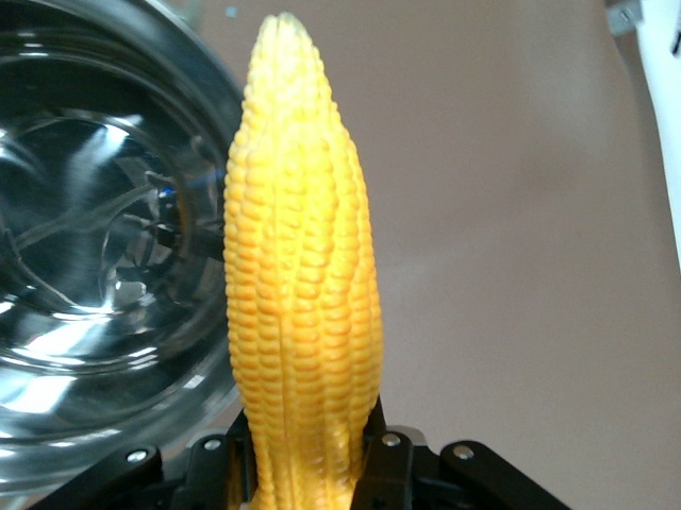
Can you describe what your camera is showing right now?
A black gripper is holding an ear of corn upright beside a shiny round bowl-like container on a plain brownish-grey surface.

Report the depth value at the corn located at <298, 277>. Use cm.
11

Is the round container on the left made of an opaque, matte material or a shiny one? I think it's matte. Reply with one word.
Shiny

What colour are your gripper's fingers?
My gripper's fingers are black.

